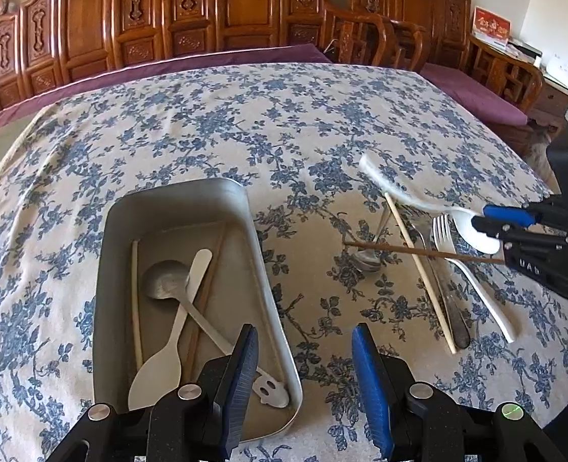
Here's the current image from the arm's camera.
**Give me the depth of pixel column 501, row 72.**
About 106.9 centimeters

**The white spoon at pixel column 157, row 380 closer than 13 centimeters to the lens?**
No

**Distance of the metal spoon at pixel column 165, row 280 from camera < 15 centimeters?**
No

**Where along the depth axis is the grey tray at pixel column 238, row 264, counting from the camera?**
About 27.1 centimeters

